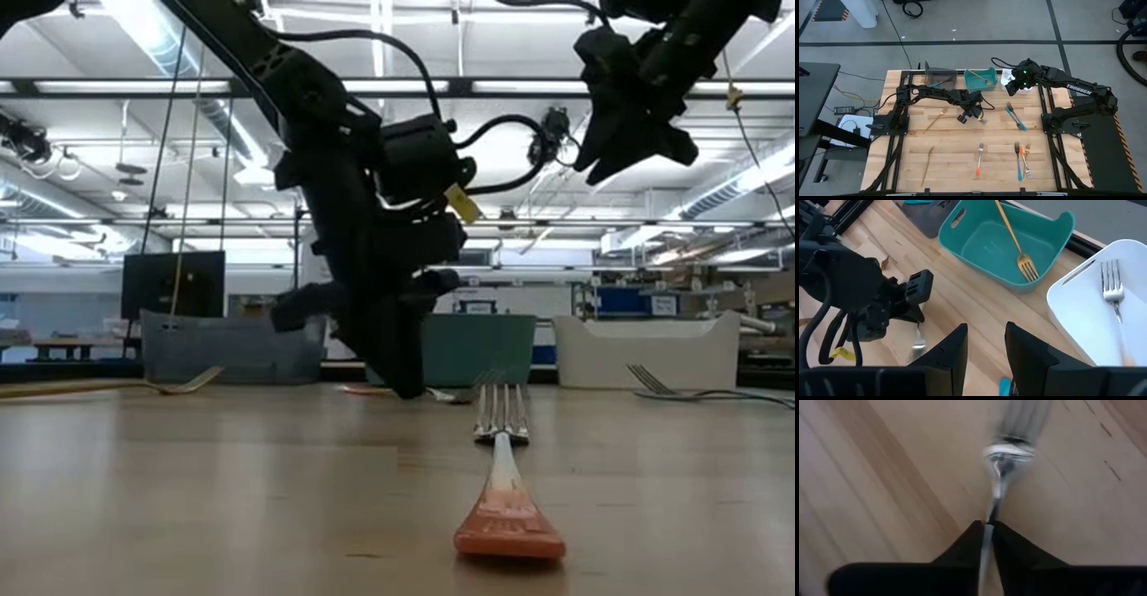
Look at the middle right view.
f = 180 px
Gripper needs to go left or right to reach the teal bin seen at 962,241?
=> It's left for the teal bin seen at 962,241.
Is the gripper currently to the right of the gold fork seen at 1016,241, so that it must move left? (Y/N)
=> N.
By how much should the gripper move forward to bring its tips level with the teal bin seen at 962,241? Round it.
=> 12 inches.
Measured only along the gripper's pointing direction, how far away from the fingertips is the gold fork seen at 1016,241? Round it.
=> Approximately 10 inches.
